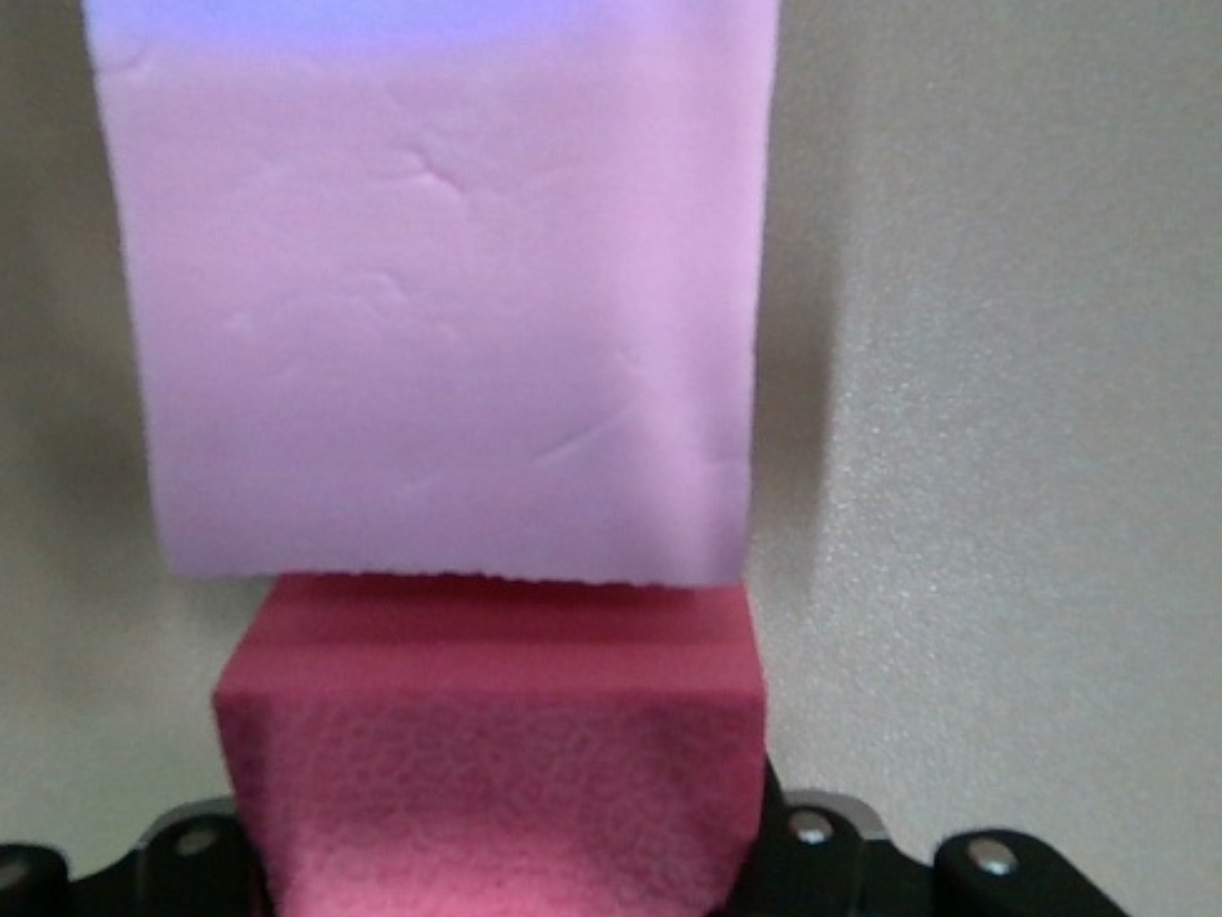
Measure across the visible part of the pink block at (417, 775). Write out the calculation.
Physical size ≈ 5.8 cm
Edge pixels: (231, 775), (762, 775)
Size in the image = 762 - 231 = 531 px
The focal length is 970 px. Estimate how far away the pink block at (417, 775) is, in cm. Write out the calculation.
Depth = focal length · physical size / size in the image = 970 · 5.8 / 531 = 10.6 cm
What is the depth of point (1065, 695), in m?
0.17
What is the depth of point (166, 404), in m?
0.09
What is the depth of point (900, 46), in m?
0.14
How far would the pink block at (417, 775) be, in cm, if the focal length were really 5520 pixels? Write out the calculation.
Depth = focal length · physical size / size in the image = 5520 · 5.8 / 531 = 60.3 cm
